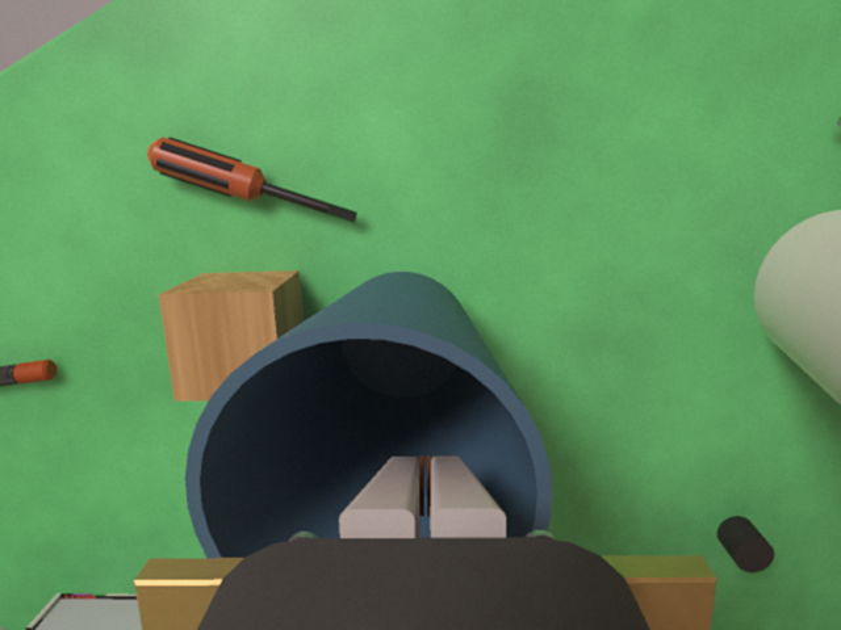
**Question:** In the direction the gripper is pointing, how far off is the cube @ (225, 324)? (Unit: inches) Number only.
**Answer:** 2.4

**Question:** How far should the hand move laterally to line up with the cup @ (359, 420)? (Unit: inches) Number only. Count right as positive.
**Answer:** -0.9

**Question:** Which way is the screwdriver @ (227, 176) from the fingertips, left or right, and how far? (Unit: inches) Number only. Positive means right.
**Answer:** -2.7

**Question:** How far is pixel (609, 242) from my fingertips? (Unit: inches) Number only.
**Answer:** 4.8

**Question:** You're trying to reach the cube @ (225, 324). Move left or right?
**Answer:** left

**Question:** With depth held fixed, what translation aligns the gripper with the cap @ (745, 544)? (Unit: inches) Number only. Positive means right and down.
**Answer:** (4.8, 2.9)

